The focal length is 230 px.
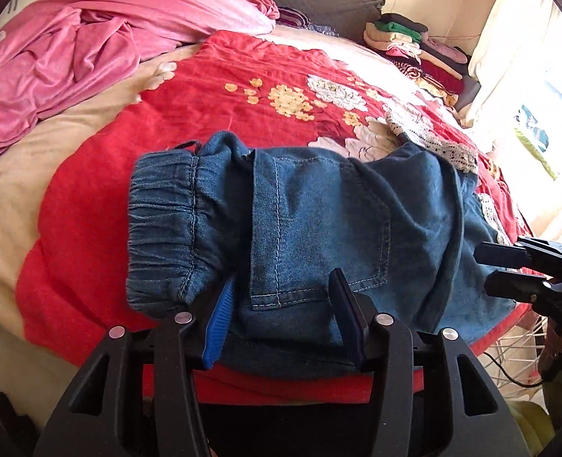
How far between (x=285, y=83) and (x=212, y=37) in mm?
349

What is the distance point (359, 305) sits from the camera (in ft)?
0.279

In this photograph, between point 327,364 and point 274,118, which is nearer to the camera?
point 327,364

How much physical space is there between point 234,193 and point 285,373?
0.329ft

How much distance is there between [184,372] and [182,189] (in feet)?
0.273

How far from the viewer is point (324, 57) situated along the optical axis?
1.695ft

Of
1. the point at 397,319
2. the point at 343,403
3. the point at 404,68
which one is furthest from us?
the point at 404,68

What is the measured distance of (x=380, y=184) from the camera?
0.158 meters

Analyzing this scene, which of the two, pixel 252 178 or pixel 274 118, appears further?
pixel 274 118

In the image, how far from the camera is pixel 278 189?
4.87 inches

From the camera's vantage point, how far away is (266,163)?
0.127 metres

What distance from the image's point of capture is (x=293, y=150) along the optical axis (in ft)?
0.555

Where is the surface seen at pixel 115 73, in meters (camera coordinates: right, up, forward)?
(-0.294, 0.268, 0.257)

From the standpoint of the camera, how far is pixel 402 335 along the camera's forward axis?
0.063m

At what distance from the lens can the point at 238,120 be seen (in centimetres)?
23.7

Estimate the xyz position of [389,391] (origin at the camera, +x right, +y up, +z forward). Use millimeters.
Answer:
(28, -42, 44)

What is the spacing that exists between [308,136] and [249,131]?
0.066 meters

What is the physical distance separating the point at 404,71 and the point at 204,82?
1718 mm

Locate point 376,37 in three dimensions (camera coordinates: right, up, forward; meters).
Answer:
(0.791, 1.568, 1.300)

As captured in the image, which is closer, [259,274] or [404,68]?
[259,274]

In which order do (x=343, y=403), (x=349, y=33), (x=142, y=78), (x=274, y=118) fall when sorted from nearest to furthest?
(x=343, y=403)
(x=274, y=118)
(x=142, y=78)
(x=349, y=33)

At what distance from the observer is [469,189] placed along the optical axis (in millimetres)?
245

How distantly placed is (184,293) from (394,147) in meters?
0.310
